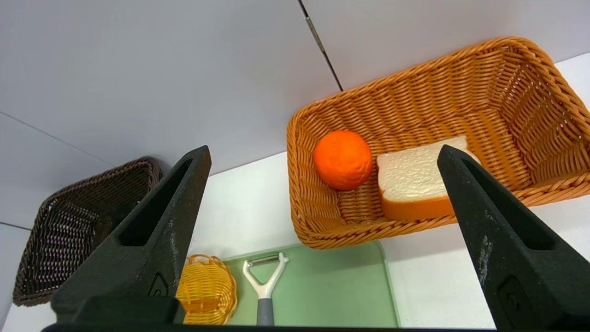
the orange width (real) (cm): 7.2
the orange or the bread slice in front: bread slice
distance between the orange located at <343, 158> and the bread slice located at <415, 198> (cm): 10.6
